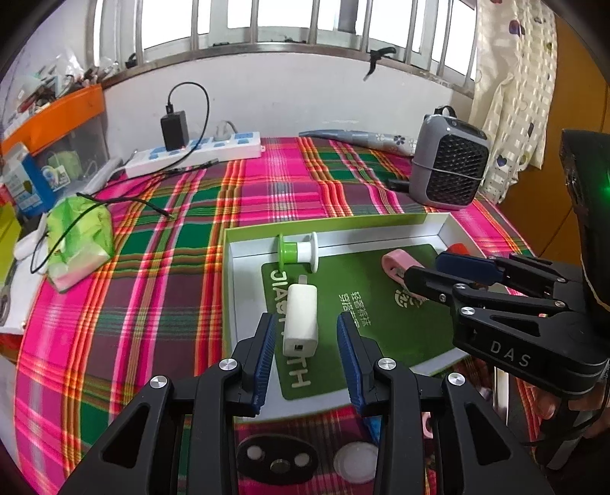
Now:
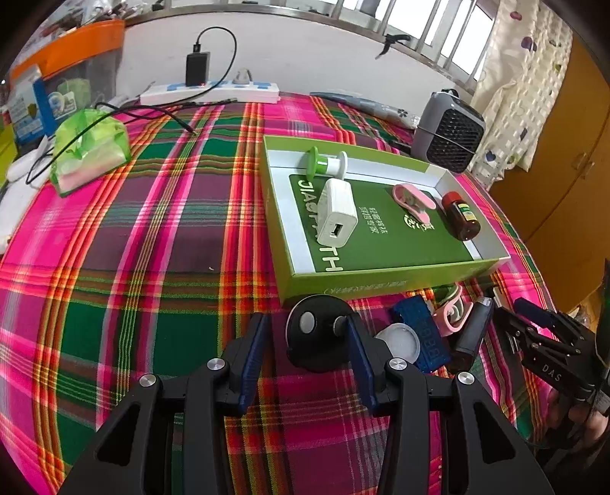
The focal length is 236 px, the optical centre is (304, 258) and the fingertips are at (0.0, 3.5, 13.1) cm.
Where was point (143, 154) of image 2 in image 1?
[125, 246]
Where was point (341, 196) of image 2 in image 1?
[300, 310]
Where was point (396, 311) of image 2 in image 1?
[364, 425]
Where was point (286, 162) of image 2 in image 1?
[259, 247]
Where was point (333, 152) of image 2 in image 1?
[307, 229]
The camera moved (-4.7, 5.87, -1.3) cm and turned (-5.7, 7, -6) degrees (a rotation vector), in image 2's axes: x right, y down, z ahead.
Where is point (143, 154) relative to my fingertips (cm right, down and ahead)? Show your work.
Same point in image 1: (125, 246)
Lens distortion: too large to triangulate
Depth by eye ≈ 19.2 cm
Right of the camera ≈ -17.4 cm
Down from the camera ≈ -11.4 cm
From the fingertips = (right, down, depth) - fingertips = (-17.4, -11.4, 19.2) - (0.0, 3.5, 13.1) = (-17.4, -14.9, 6.1) cm
Would closing now pinch that exact spot? no
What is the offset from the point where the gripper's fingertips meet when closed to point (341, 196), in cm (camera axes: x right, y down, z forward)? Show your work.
Same point in image 1: (300, 310)
Lens distortion: small
Without the rotation = (300, 310) rotated by (5.7, -7, 6) degrees = (267, 284)
Shift in y = 284 - 196 = 88 px
Pixels from centre = 284 - 258 = 26 px
Depth = (focal length · move down - pixels from centre · move ahead) / shift = (236 · 5.87 - 26 · (-1.3)) / 88 = (1385.32 - (-33.8)) / 88 = 1419.12 / 88 = 16.1 cm
Right of the camera ≈ 2.7 cm
Down from the camera ≈ -4.4 cm
From the fingertips = (right, down, depth) - fingertips = (2.7, -4.4, 16.1) - (0.0, 3.5, 13.1) = (2.7, -7.9, 3.0) cm
Would closing now pinch that exact spot? no
